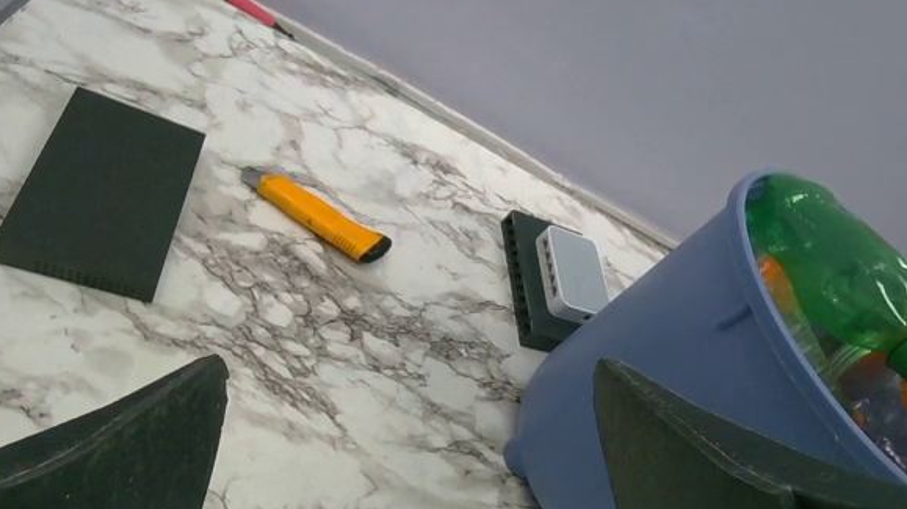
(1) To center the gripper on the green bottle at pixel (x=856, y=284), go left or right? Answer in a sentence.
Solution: Compared with the jaws, the green bottle at pixel (x=856, y=284) is off to the right.
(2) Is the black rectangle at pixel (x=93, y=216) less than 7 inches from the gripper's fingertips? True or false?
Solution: False.
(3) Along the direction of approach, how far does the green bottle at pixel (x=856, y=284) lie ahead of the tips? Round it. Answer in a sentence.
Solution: The forward offset of the green bottle at pixel (x=856, y=284) from the gripper's fingertips along the gripper's axis is 6 inches.
